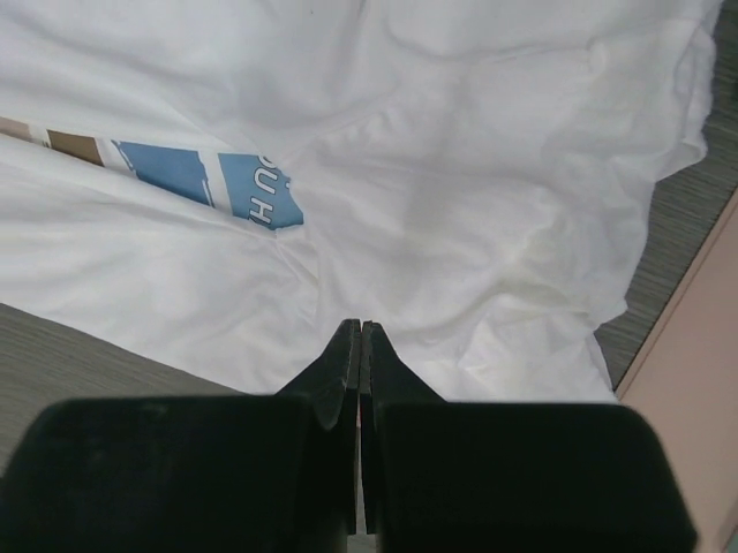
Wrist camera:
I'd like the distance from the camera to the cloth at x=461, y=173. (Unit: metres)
0.198
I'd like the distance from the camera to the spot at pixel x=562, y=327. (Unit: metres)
0.215
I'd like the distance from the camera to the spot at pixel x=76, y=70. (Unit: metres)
0.218
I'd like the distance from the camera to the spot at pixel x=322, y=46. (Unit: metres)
0.199
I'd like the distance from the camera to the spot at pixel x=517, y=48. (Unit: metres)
0.186
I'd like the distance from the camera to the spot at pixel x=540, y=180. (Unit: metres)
0.194
